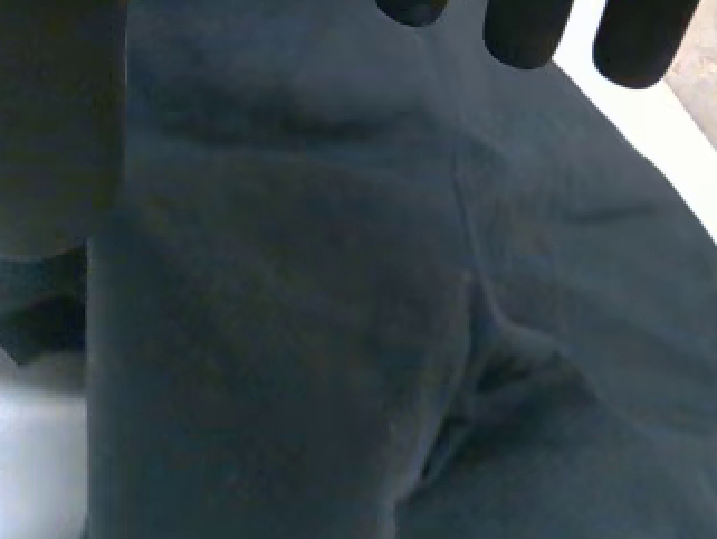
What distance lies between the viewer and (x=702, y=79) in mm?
669

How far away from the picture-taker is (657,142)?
2.030ft

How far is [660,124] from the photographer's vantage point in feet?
2.089

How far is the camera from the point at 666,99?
0.673m

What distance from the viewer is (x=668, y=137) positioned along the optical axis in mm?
632
